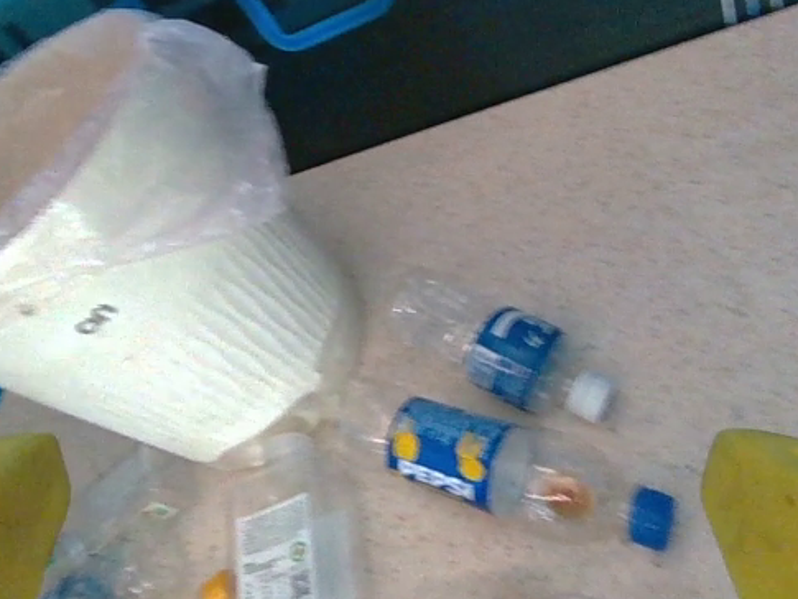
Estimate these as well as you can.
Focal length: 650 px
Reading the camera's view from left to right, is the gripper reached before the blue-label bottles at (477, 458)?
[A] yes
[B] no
[A]
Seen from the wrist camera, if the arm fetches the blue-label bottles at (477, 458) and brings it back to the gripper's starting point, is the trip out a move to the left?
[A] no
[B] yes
[A]
